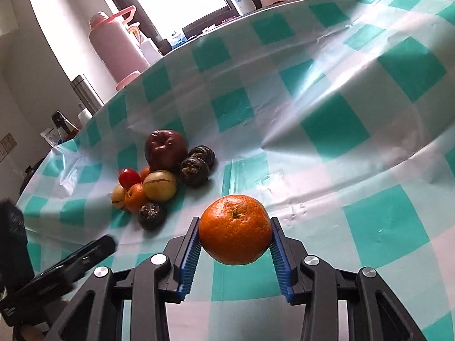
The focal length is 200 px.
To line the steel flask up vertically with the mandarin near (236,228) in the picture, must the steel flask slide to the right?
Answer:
yes
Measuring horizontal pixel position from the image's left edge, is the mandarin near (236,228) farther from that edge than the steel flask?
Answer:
yes
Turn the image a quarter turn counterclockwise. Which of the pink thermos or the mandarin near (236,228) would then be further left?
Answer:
the pink thermos
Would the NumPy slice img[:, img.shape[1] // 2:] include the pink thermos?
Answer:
no
